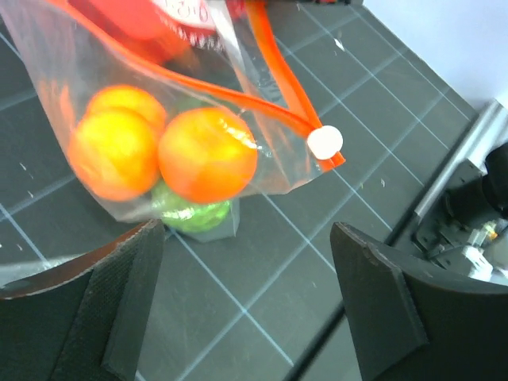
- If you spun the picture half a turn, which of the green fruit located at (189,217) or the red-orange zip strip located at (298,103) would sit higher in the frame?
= the green fruit
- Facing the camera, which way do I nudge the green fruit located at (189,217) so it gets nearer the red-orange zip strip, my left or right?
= left
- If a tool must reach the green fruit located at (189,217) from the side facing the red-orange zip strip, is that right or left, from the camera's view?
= right
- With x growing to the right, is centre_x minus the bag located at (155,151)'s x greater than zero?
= yes
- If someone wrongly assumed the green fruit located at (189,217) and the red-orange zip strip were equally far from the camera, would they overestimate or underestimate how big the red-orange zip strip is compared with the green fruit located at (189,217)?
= overestimate
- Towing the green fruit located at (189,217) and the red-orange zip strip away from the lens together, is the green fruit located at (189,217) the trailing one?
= no
